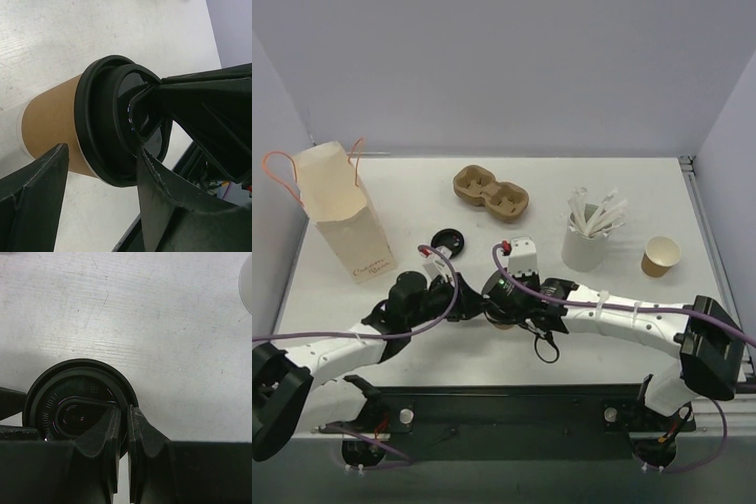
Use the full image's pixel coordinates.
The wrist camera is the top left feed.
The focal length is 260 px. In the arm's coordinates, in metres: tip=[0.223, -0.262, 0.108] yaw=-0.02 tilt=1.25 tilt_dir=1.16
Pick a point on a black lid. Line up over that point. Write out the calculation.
Black lid: at (101, 126)
Going straight down, the gripper lands at: (100, 151)
Gap right in the picture ≈ -0.005 m
Gap up in the picture ≈ 0.013 m
Picture right, in the arm's axes = (cos(yaw), sin(yaw)) = (cos(-0.02), sin(-0.02)) = (1.000, -0.020)
Picture up, in the arm's axes = (-sin(yaw), cos(yaw)) = (0.020, 1.000)
Move = gap right × picture right + gap up × picture up = -0.005 × (1.000, -0.020) + 0.013 × (0.020, 1.000) = (-0.005, 0.013) m
Goal = tip + move = (0.223, -0.262) + (-0.005, 0.013) = (0.218, -0.249) m
Distance to move = √((-0.005)² + 0.013²) = 0.014 m
Lined up before moving (within 0.02 m)? 0.014 < 0.02, so yes
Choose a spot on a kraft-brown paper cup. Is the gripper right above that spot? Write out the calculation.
Kraft-brown paper cup: at (51, 126)
Going straight down, the gripper lands at: (100, 151)
Gap right in the picture ≈ -0.007 m
Gap up in the picture ≈ 0.018 m
Picture right, in the arm's axes = (cos(yaw), sin(yaw)) = (cos(-0.02), sin(-0.02)) = (1.000, -0.020)
Picture up, in the arm's axes = (-sin(yaw), cos(yaw)) = (0.020, 1.000)
Move = gap right × picture right + gap up × picture up = -0.007 × (1.000, -0.020) + 0.018 × (0.020, 1.000) = (-0.007, 0.018) m
Goal = tip + move = (0.223, -0.262) + (-0.007, 0.018) = (0.216, -0.244) m
Distance to move = √((-0.007)² + 0.018²) = 0.019 m
Lined up (within 0.02 m)? 0.019 < 0.02, so yes
